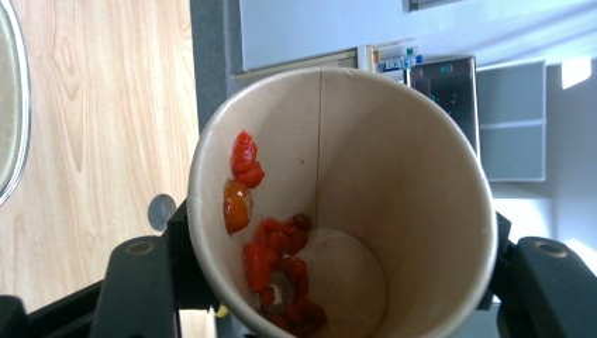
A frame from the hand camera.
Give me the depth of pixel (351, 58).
141.5 centimetres
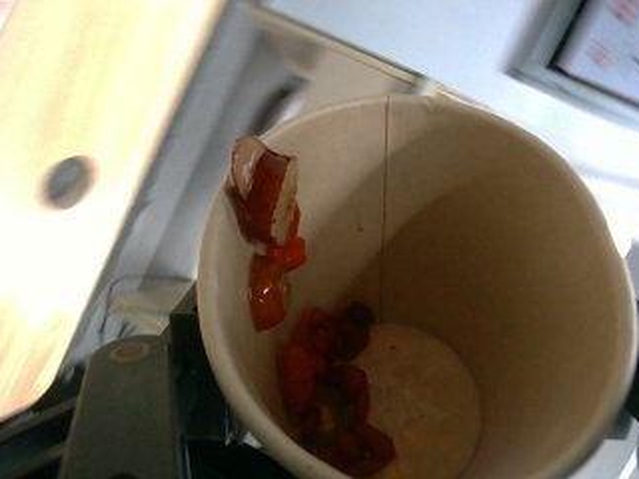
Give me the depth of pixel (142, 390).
6.2 centimetres
